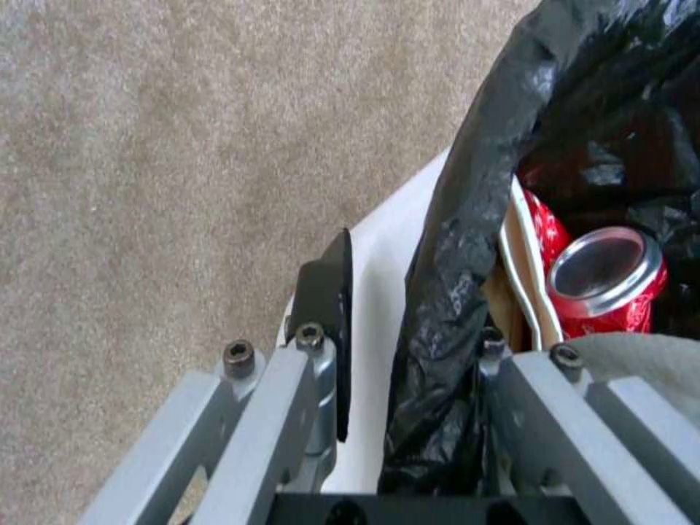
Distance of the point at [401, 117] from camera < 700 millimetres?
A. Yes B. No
A
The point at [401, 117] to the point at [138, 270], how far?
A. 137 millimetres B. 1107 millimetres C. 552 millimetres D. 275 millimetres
D
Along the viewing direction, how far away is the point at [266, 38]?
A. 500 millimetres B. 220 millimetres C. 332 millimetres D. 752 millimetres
C
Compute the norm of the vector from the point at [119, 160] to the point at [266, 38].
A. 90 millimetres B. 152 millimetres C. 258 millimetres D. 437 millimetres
B
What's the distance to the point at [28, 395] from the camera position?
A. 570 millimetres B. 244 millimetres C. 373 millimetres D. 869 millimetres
B
